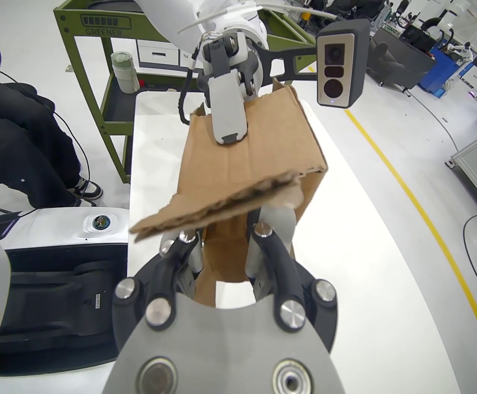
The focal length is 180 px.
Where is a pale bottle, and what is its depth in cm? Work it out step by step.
Pixel: (123, 73)
Endpoints: (115, 75), (135, 69)
Size in pixels = √((135 - 115)² + (75 - 69)²) = 21 px
Physical size ≈ 8.0 cm
Distance from the camera = focal length × physical size / size in pixels = 180 × 8.0 / 21 = 68.6 cm
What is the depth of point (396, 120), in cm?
241.0
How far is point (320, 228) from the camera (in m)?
0.397
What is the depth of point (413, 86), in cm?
303.1
